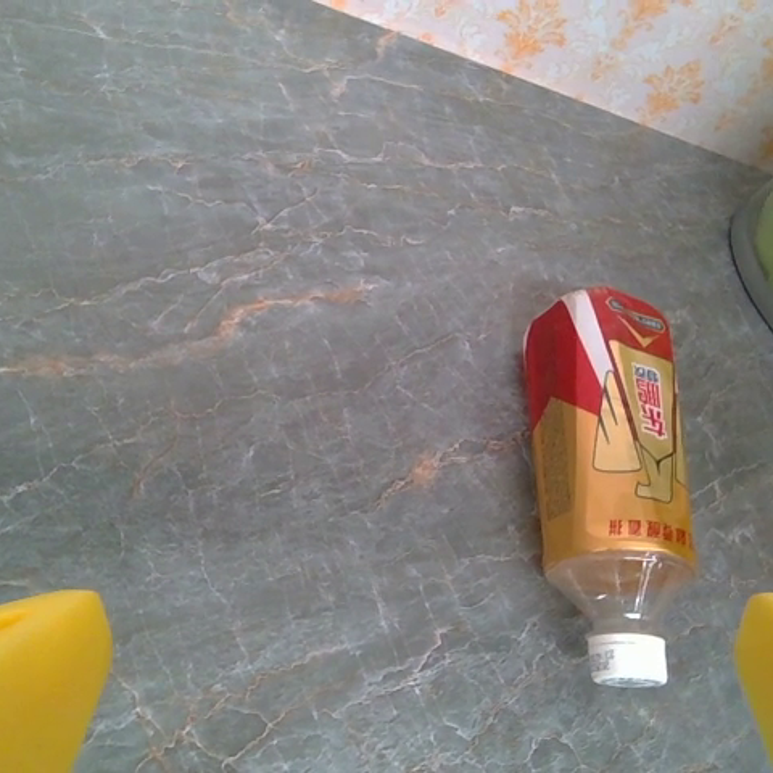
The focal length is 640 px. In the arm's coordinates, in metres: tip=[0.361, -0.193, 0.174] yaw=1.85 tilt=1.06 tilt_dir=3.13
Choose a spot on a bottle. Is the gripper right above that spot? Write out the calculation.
Bottle: pixel (609, 466)
Where the gripper would land: (215, 705)
Offset right in the picture ≈ 0.140 m
Offset up in the picture ≈ 0.092 m
Picture right, in the arm's axes = (cos(yaw), sin(yaw)) = (cos(1.85), sin(1.85)) = (-0.276, 0.961)
Picture up, in the arm's axes = (-sin(yaw), cos(yaw)) = (-0.961, -0.276)
Move = offset right * picture right + offset up * picture up = 0.140 * (-0.276, 0.961) + 0.092 * (-0.961, -0.276) = (-0.127, 0.109) m
Target = tip + move = (0.361, -0.193) + (-0.127, 0.109) = (0.234, -0.084) m
Length of the move = sqrt((-0.127)^2 + 0.109^2) = 0.167 m
Lined up (within 0.02 m)? 0.167 >= 0.02, so no
